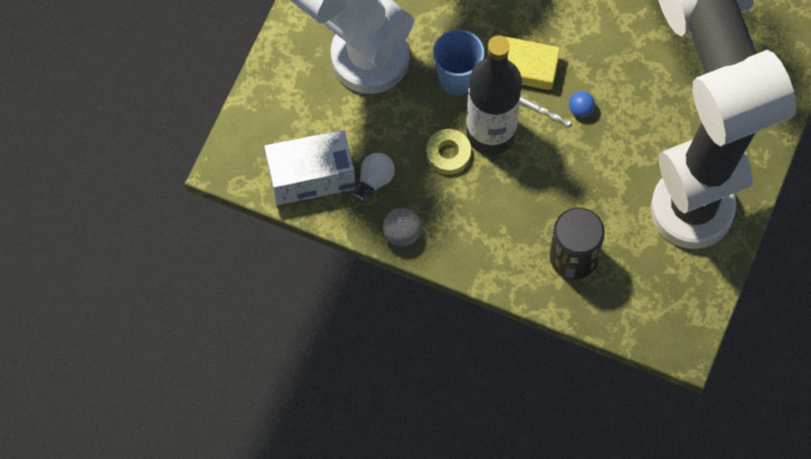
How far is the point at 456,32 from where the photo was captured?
3.309 m

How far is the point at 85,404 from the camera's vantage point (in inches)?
162.57

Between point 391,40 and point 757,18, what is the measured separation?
1.952ft

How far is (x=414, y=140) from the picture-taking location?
334.7cm

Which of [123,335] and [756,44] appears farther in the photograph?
[123,335]

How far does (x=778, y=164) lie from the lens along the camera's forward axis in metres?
3.332

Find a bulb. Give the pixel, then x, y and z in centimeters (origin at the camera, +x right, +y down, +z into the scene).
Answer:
(373, 176), at (-4.8, -7.9, 327.9)

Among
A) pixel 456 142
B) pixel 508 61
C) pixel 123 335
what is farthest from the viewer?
pixel 123 335

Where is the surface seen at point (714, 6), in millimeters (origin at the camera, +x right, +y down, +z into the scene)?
(410, -296, 2916)

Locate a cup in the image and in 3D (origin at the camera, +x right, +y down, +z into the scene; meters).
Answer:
(456,59), at (0.078, -0.260, 3.375)

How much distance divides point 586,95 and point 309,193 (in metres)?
0.446

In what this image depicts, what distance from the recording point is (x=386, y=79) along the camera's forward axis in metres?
3.346

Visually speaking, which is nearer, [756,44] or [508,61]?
[508,61]

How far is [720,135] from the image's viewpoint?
284.8 centimetres

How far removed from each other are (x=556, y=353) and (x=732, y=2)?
135.9cm

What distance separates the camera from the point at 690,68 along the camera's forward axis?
3.391m

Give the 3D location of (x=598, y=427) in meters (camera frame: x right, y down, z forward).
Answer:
(0.360, 0.371, 4.114)

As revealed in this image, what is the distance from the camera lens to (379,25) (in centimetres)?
320.9

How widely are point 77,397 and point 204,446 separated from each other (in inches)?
10.16
